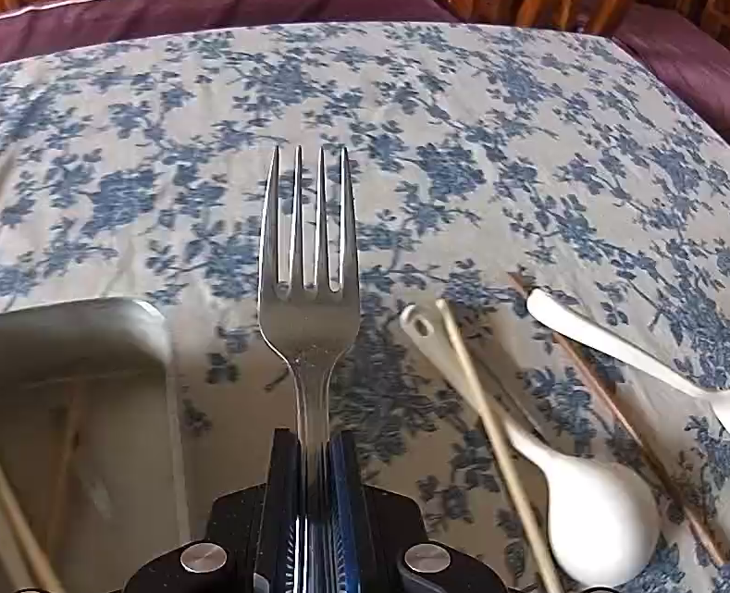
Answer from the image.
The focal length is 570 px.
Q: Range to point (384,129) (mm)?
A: 434 mm
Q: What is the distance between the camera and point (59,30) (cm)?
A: 81.8 cm
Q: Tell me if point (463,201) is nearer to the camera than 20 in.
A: yes
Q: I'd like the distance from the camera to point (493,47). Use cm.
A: 57.9 cm
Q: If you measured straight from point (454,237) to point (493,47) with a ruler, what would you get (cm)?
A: 33.7 cm
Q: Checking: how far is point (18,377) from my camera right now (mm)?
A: 239 mm
